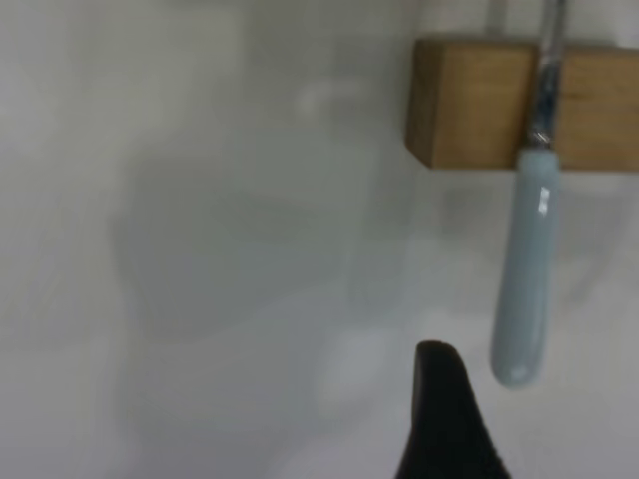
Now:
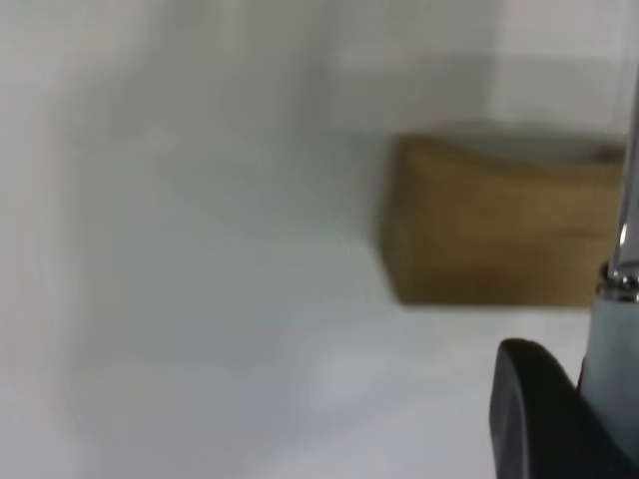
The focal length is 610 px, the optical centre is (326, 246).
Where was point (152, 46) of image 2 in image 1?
out of view
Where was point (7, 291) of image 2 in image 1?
[105, 190]
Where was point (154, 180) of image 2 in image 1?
[224, 93]
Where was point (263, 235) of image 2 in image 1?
[311, 141]
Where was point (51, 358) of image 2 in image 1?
[137, 252]
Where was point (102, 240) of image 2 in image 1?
[182, 146]
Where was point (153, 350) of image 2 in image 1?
[220, 246]
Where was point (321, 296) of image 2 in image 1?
[360, 199]
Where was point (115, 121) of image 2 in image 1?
[196, 42]
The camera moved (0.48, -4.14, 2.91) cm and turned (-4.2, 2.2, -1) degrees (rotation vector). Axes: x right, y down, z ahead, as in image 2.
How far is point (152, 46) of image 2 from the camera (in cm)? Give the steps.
In image 1: out of view, so can't triangulate
Estimated depth ≈ 12.7 cm
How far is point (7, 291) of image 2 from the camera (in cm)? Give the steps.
In image 1: (105, 190)
Lens distortion: small
Corrected for the turn = (105, 190) rotated by (4.2, -2.2, 1) degrees = (77, 139)
Disparity in y = 139 − 291 = -152 px
Pixels from centre = 139 − 246 = -107 px
Depth = (focal length × move down − pixels from centre × move ahead) / disparity = (610 × (-4.14) − (-107) × 2.91) / (-152) = (-2525.4 − (-311.37)) / (-152) = -2214.03 / (-152) = 14.6 cm
